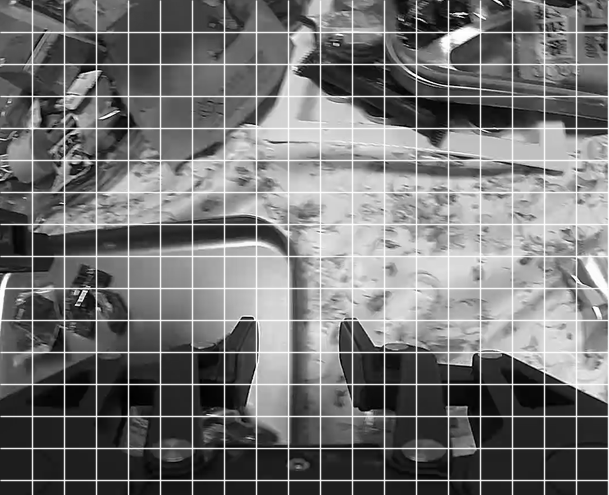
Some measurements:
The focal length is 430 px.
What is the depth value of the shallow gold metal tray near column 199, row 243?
31.7 centimeters
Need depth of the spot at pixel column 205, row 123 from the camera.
32.5 centimeters
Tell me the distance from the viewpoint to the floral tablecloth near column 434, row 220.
28.7 centimeters
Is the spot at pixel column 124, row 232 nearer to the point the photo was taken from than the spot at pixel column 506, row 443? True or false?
false
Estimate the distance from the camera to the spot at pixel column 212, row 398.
9.2 centimeters
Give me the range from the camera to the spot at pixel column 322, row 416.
25.7 centimeters
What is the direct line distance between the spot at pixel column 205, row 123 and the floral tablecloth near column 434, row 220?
19.1 centimeters
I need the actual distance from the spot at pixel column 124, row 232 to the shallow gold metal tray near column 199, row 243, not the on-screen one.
6.0 centimeters
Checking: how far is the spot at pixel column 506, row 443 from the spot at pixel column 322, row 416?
21.6 centimeters
